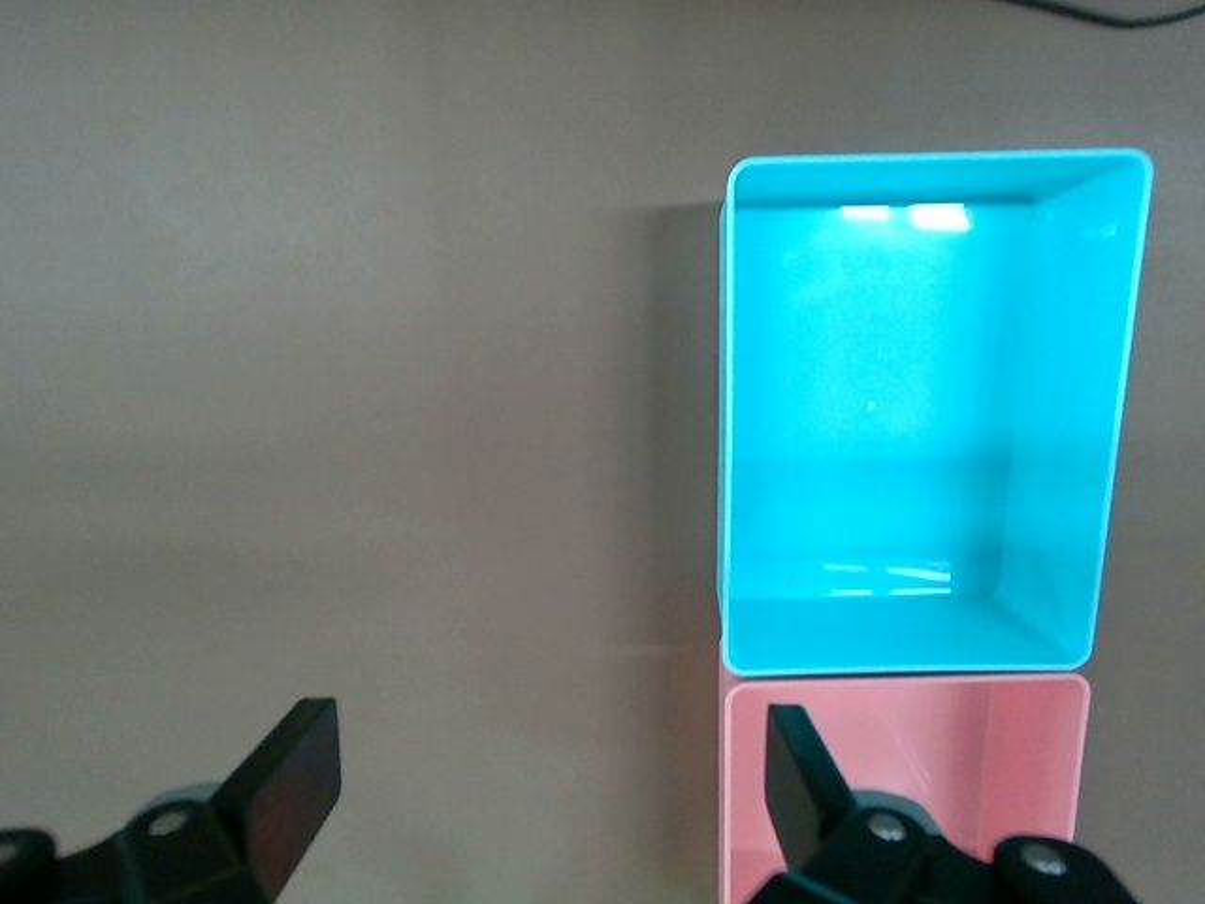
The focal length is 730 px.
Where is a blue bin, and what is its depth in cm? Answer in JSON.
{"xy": [927, 311], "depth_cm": 52.5}
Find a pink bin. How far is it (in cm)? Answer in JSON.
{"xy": [985, 748], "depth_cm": 58.8}
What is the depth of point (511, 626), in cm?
57.6
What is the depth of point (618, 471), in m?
0.550
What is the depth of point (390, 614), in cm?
57.6
